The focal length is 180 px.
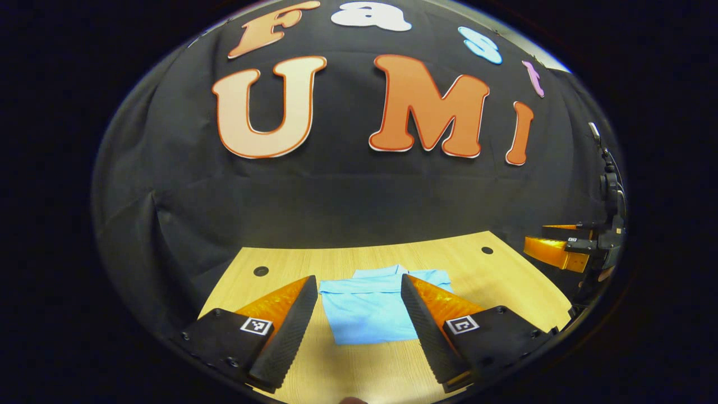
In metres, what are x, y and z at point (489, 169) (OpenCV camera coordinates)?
(0.442, -0.141, 0.477)

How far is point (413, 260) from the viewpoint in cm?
59.7

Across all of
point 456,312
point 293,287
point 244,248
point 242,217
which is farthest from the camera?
point 244,248

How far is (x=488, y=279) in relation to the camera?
0.45 meters

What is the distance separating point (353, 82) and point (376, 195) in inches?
13.71

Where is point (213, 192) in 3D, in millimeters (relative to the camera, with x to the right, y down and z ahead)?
(-456, -50, 428)

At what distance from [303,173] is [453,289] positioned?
22.79 inches

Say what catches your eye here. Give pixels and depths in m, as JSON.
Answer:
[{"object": "wooden table", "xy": [493, 275], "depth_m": 0.455}, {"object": "light blue shirt", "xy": [367, 306], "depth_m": 0.406}]

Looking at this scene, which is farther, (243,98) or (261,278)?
(261,278)

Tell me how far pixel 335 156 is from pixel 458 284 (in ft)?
1.85

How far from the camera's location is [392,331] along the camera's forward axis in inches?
12.61

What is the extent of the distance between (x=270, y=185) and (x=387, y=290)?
47.0 centimetres

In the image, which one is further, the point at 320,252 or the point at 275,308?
the point at 320,252

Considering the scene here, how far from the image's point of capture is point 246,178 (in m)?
0.43

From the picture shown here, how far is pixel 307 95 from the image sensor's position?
330 mm

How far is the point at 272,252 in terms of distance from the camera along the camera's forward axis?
2.092 feet

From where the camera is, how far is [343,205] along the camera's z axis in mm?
507

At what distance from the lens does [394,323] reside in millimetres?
346
